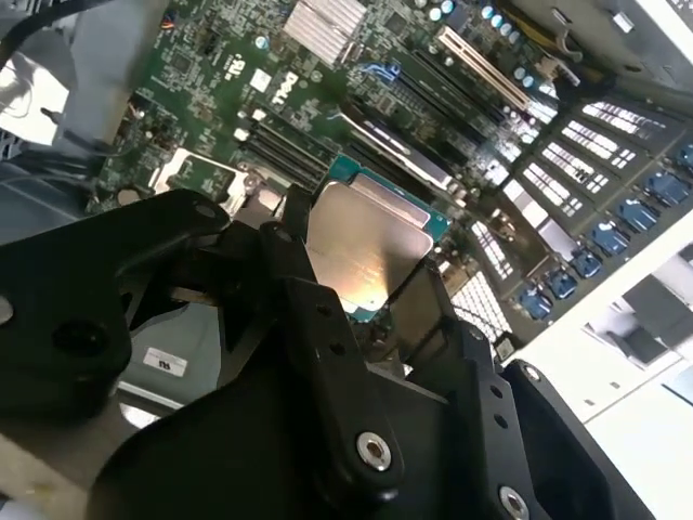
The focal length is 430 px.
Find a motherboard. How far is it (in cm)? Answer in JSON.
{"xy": [265, 89], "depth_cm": 32.6}
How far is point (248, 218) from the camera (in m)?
0.377
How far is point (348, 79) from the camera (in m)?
0.323
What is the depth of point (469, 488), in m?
0.068
